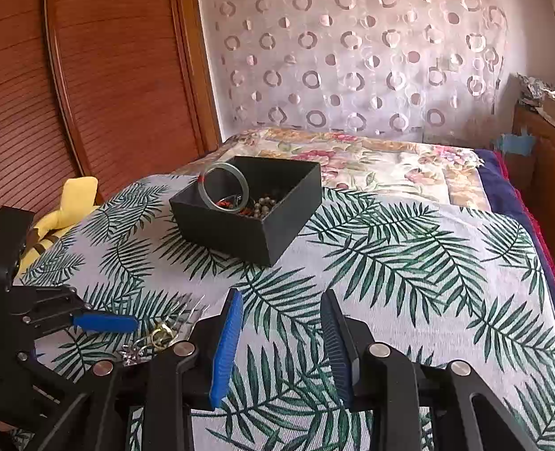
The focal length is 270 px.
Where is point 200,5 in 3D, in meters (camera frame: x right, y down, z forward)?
(-0.674, -1.903, 1.734)

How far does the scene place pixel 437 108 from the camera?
161.4 centimetres

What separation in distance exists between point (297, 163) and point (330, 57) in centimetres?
185.7

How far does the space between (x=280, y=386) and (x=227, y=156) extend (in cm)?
116.4

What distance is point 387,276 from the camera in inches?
9.04

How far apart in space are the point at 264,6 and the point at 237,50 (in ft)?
1.48

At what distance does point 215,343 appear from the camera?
8.1 cm

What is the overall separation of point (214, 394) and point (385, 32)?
2.11 m

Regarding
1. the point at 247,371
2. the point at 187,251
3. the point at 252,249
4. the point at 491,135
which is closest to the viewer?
the point at 247,371

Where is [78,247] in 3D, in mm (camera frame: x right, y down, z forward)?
(-310, 33, 344)

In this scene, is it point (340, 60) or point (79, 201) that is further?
point (340, 60)

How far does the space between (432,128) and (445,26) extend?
2.618 feet

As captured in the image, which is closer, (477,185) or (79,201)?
(79,201)

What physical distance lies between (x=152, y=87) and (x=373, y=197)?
3.816 ft

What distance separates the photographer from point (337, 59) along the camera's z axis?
171.3 cm

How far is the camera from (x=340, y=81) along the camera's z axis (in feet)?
5.93

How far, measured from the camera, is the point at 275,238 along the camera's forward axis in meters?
0.25

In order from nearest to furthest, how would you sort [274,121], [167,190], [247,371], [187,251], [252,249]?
[247,371] → [252,249] → [187,251] → [167,190] → [274,121]

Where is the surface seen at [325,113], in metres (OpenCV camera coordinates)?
(0.374, -0.875, 2.000)

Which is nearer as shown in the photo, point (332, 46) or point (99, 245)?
point (99, 245)

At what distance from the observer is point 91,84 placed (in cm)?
75.6

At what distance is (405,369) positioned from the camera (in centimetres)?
6.8

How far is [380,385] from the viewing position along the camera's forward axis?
0.07 m
